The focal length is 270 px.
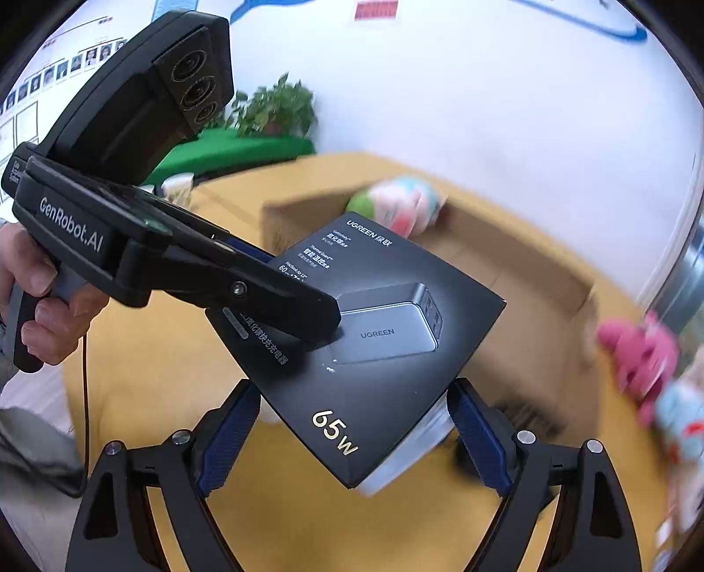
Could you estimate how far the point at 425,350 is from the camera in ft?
0.34

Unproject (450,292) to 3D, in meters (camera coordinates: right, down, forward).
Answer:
(0.045, -0.006, 0.120)

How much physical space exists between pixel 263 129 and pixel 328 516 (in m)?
1.48

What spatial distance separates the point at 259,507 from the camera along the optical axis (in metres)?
0.16

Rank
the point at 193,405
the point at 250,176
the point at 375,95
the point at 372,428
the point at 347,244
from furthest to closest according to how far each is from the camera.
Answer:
the point at 375,95 > the point at 250,176 > the point at 193,405 > the point at 347,244 > the point at 372,428

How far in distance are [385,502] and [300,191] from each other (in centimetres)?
60.3

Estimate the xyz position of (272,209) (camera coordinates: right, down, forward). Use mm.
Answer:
(-102, -121, 317)

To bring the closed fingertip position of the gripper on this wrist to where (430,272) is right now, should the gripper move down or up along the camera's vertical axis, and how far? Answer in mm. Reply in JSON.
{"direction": "up", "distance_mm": 52}

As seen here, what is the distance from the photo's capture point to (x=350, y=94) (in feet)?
3.01

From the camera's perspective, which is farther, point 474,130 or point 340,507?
point 474,130

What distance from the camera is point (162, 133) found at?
0.257ft

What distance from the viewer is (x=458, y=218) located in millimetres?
447

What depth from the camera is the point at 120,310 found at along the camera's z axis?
0.879 feet

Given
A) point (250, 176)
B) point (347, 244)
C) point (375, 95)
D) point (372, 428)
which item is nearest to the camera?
point (372, 428)

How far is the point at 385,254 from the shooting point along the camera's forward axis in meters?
0.13

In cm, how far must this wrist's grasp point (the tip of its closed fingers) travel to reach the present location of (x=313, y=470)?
12.7

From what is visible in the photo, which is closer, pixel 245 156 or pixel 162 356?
pixel 162 356

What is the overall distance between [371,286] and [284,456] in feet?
0.56

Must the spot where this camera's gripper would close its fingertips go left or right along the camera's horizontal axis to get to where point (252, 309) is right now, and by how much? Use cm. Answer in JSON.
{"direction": "left", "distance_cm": 3.4}

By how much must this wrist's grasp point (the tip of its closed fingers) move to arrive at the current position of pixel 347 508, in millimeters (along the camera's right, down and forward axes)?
(-6, 130, 47)

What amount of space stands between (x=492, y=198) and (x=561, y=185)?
265mm

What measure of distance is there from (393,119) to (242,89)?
1159 millimetres

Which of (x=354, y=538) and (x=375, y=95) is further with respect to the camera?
(x=375, y=95)

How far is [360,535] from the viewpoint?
0.16m

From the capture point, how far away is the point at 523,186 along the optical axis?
71.1 cm

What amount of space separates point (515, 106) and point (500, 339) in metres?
0.78

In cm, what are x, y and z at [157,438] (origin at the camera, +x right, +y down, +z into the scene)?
(-18.2, 12.4, 18.0)
